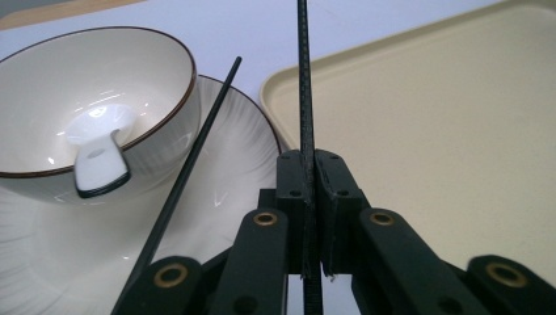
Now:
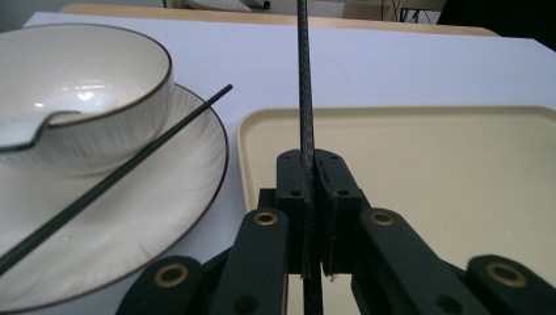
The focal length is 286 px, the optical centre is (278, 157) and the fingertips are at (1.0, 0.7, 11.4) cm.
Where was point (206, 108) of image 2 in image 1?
[228, 88]
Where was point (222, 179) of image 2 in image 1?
[278, 151]
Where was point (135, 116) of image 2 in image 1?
[185, 115]
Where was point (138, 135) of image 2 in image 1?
[189, 134]
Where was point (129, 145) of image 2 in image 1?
[183, 145]
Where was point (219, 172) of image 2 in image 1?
[271, 146]
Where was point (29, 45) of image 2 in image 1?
[34, 66]
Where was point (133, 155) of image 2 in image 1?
[186, 156]
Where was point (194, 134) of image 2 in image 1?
[223, 118]
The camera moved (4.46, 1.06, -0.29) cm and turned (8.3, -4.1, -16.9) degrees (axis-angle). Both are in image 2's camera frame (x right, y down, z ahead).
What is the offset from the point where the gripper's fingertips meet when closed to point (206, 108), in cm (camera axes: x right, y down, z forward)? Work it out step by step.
Same point in image 1: (228, 88)
Lens distortion: small
With the camera's turn undone = (228, 88) rotated by (-8.3, 4.1, 16.9) degrees = (265, 122)
Shift in x = 265 − 206 = 59 px
Pixels from centre = 265 − 278 = -13 px
Depth = (focal length × move right − pixels from centre × move ahead) / shift = (286 × 4.46 − (-13) × (-0.29)) / 59 = (1275.56 − 3.77) / 59 = 1271.79 / 59 = 21.6 cm
Right of the camera = (x − centre x) × depth / focal length = (206 − 278) × 21.6 / 286 = -5.4 cm
Down from the camera = (y − centre y) × depth / focal length = (108 − 157) × 21.6 / 286 = -3.7 cm
From the fingertips = (right, down, depth) − fingertips = (-5.4, -3.7, 21.6) − (1.0, 0.7, 11.4) = (-6.4, -4.4, 10.2) cm
If I closed now, would that point be between the fingertips? no
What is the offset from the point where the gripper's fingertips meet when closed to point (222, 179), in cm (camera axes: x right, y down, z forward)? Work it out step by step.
Same point in image 1: (278, 151)
Lens distortion: small
With the camera's turn undone = (278, 151) rotated by (-8.3, 4.1, 16.9) degrees = (294, 195)
Shift in x = 294 − 222 = 72 px
Pixels from centre = 294 − 278 = 16 px
Depth = (focal length × move right − pixels from centre × move ahead) / shift = (286 × 4.46 − 16 × (-0.29)) / 72 = (1275.56 − (-4.64)) / 72 = 1280.2 / 72 = 17.8 cm
Right of the camera = (x − centre x) × depth / focal length = (222 − 278) × 17.8 / 286 = -3.5 cm
Down from the camera = (y − centre y) × depth / focal length = (179 − 157) × 17.8 / 286 = 1.4 cm
From the fingertips = (right, down, depth) − fingertips = (-3.5, 1.4, 17.8) − (1.0, 0.7, 11.4) = (-4.5, 0.7, 6.4) cm
If I closed now, would that point be between the fingertips? no
